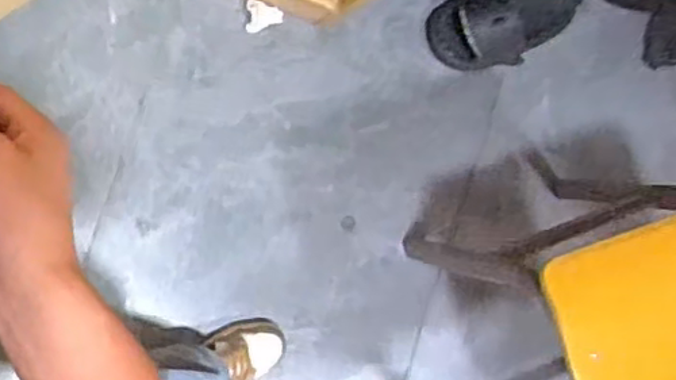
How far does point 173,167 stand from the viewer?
127.9 centimetres

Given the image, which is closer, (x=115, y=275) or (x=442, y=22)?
(x=115, y=275)

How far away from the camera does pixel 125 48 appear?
50.64 inches

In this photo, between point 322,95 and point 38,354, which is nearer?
point 38,354

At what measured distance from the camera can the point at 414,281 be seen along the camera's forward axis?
1.431 metres

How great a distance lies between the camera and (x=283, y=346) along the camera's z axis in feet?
4.339

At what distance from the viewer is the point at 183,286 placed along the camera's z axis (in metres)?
1.286

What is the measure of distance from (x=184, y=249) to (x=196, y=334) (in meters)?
0.138

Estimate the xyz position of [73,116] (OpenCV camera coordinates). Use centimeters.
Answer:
(-42.0, -11.7, 124.7)

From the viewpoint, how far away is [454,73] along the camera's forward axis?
1.452 metres

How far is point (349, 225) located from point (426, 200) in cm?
14.2

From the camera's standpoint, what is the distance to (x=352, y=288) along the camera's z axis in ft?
4.587

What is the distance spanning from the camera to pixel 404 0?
143.7 centimetres

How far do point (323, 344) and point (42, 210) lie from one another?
42.09 inches

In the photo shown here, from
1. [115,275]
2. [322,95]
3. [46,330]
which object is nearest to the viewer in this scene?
[46,330]

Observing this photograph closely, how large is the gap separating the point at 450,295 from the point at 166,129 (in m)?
0.549

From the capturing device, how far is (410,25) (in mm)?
1442

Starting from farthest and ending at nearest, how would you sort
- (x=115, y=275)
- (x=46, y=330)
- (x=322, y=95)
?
(x=322, y=95) → (x=115, y=275) → (x=46, y=330)

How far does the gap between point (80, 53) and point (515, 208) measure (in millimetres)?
754

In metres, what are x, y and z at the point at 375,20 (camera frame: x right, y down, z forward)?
(0.055, -0.282, 1.409)

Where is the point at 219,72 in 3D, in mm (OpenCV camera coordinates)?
(-196, -194, 1336)

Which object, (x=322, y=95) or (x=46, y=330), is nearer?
(x=46, y=330)

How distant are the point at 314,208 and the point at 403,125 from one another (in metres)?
0.219
